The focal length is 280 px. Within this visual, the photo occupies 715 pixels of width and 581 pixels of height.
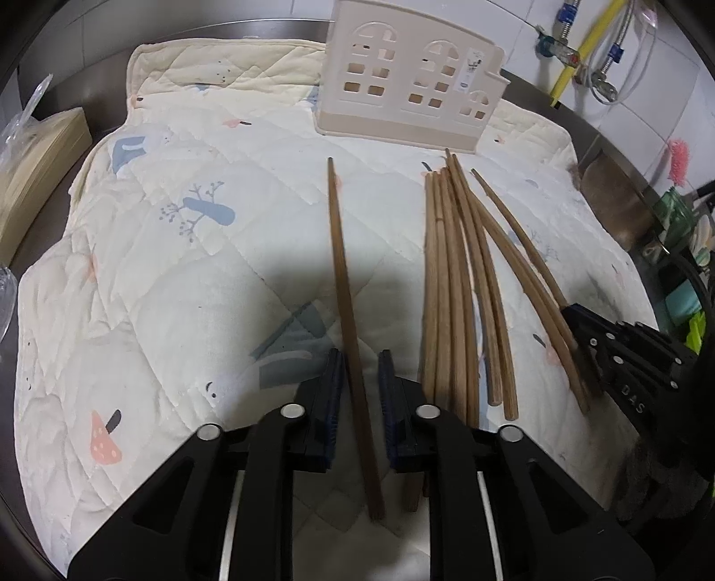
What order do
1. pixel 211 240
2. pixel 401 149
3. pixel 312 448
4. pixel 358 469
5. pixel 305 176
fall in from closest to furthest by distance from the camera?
pixel 312 448 < pixel 358 469 < pixel 211 240 < pixel 305 176 < pixel 401 149

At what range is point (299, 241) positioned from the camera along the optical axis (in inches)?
6.27

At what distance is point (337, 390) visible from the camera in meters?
0.093

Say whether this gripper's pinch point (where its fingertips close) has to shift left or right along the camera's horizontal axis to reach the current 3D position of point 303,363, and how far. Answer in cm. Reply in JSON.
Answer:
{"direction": "left", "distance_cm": 2.6}

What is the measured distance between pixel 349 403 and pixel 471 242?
0.134 meters

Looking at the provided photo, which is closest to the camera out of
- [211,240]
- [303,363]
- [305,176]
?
[303,363]

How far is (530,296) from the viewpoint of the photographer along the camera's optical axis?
172 millimetres

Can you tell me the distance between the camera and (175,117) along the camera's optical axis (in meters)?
0.208

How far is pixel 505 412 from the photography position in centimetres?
12.3

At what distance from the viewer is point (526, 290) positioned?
0.175 metres

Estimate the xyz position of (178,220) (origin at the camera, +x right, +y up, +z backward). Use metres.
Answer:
(-0.119, 0.045, -0.148)

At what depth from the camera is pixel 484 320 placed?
14.9 centimetres

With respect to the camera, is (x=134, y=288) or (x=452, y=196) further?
(x=452, y=196)

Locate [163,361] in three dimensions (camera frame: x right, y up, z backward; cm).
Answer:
(-9.4, -3.5, -10.4)

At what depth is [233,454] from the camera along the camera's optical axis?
0.061 metres

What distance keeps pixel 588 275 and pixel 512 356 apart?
0.168 metres

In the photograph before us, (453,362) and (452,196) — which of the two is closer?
(453,362)

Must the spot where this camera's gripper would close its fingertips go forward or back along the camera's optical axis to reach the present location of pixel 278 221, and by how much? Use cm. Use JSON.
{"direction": "forward", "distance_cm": 3.4}

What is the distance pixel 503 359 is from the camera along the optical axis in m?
0.138

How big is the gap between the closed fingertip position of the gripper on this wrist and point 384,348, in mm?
14

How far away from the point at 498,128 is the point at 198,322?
0.458 m

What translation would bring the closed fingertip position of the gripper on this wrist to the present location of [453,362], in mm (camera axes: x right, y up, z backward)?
(48, -3, -2)

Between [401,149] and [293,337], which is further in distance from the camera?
[401,149]

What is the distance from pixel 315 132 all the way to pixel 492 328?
0.762ft

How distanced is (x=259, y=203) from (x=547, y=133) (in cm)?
49.9

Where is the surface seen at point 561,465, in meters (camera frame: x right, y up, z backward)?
(0.123, -0.108, -0.107)

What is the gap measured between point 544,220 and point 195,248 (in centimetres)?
31.7
